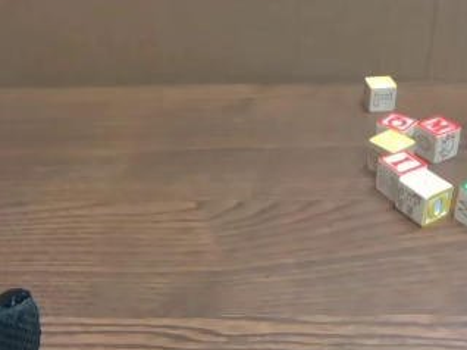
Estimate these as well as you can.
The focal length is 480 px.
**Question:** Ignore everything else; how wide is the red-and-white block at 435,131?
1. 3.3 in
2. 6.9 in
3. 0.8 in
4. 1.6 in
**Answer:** 4

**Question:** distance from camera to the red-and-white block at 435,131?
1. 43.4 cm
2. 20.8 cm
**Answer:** 1

